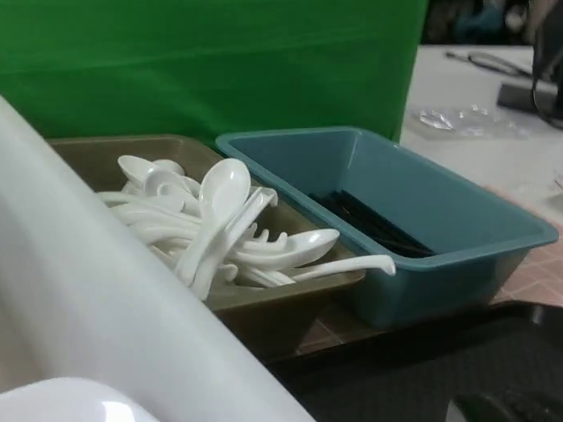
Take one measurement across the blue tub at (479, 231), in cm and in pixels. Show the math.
Real size: about 31.3 cm
Edge pixels: (219, 148), (495, 292)
Size in the image = sqrt((495 - 219)^2 + (292 - 148)^2) = 311 px
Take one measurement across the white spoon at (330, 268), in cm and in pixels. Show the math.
Real size: about 8.0 cm
Edge pixels: (287, 271), (393, 264)
Size in the image = sqrt((393 - 287)^2 + (271 - 264)^2) = 106 px
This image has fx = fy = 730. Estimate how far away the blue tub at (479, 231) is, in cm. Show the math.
Distance from the camera = focal length * real size / size in the image = 730 * 31.3 / 311 = 73.5 cm
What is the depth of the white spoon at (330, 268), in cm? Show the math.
Distance from the camera = focal length * real size / size in the image = 730 * 8.0 / 106 = 55.1 cm
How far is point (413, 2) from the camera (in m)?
0.858
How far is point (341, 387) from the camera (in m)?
0.571
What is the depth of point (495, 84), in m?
1.660
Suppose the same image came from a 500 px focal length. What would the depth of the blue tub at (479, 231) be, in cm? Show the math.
Distance from the camera = focal length * real size / size in the image = 500 * 31.3 / 311 = 50.3 cm
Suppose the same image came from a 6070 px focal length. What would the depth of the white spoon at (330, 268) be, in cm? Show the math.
Distance from the camera = focal length * real size / size in the image = 6070 * 8.0 / 106 = 458.1 cm
